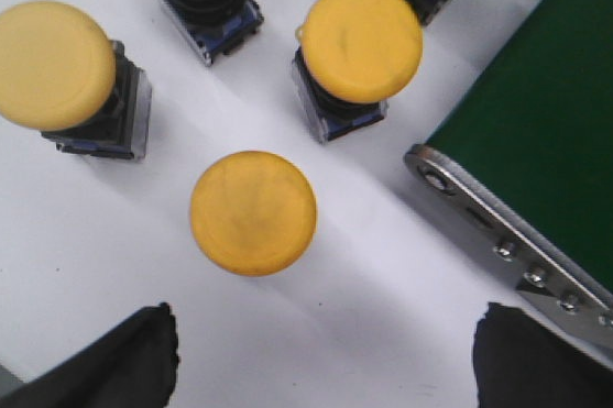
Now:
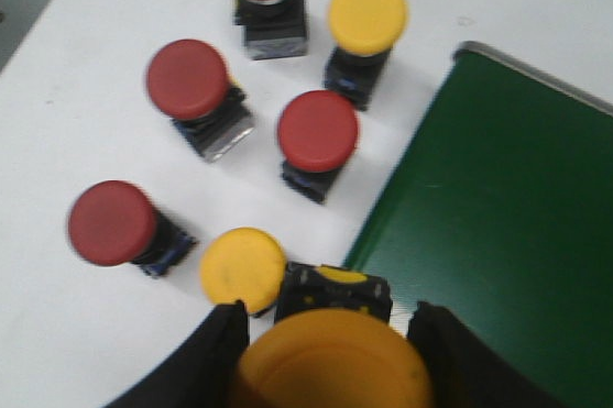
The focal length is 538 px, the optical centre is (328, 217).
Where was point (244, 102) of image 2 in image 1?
out of view
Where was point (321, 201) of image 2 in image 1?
[430, 15]
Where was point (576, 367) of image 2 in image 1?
out of view
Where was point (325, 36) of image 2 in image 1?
out of view
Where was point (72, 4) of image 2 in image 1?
out of view
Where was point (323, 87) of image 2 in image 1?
out of view
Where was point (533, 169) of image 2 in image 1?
out of view
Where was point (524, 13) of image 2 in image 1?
out of view
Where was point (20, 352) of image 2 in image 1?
out of view
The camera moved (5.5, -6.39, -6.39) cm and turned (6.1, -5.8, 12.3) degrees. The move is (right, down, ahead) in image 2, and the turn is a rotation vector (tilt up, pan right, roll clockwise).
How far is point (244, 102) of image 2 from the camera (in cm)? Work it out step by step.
Same point in image 1: out of view, so can't triangulate
Depth by eye ≈ 32.5 cm
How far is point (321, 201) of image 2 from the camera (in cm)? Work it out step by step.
Same point in image 1: (430, 15)
Lens distortion: small
With the camera's turn undone = (430, 15) rotated by (-6.1, 5.8, -12.3) degrees = (443, 52)
Shift in y = 52 − 201 = -149 px
Pixels from centre = 52 − 217 = -165 px
Depth = (focal length × move down − pixels from centre × move ahead) / shift = (538 × (-6.39) − (-165) × (-6.39)) / (-149) = (-3437.82 − 1054.35) / (-149) = -4492.17 / (-149) = 30.1 cm
